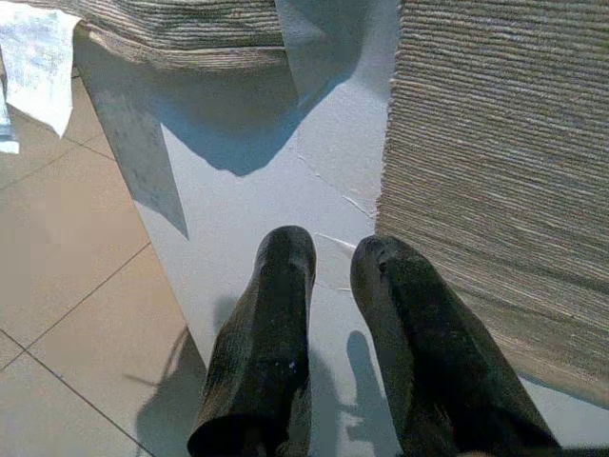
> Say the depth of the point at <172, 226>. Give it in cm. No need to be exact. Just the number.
30
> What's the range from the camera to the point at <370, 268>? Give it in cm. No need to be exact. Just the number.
9
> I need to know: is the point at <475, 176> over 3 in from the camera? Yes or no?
Yes.
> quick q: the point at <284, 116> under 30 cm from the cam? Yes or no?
Yes.
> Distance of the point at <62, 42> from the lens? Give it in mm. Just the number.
165
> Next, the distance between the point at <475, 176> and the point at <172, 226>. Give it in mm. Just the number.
239
